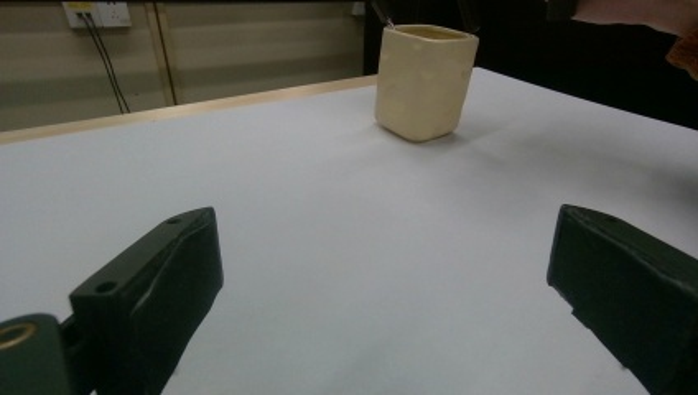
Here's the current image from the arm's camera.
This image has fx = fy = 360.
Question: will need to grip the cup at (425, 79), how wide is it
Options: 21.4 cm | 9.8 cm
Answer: 9.8 cm

